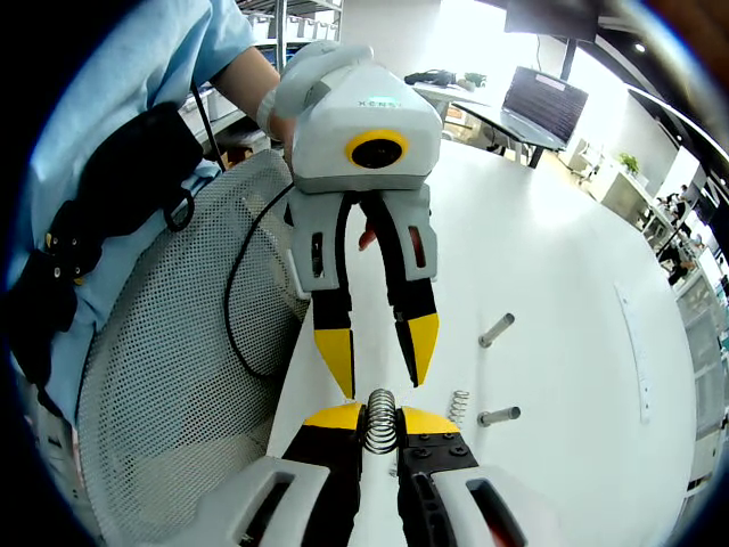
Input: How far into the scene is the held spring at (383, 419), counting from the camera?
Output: approx. 4.0 in
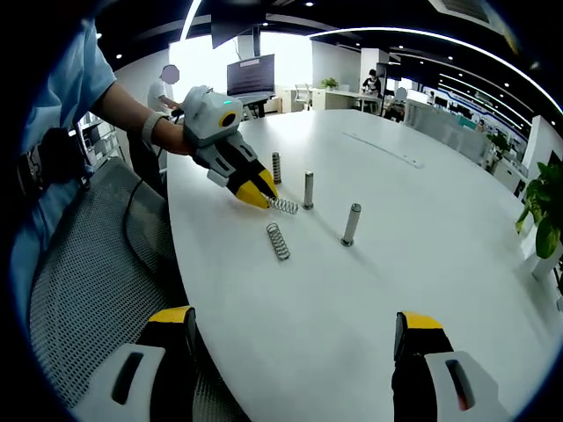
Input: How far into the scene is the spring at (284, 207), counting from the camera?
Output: approx. 10.5 in
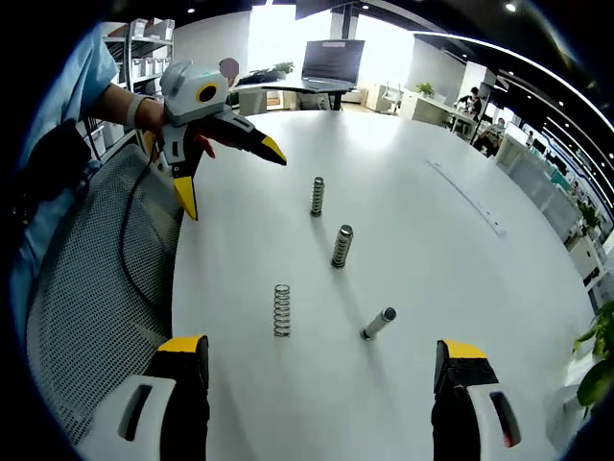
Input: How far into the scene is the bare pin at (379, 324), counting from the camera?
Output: approx. 5.9 in
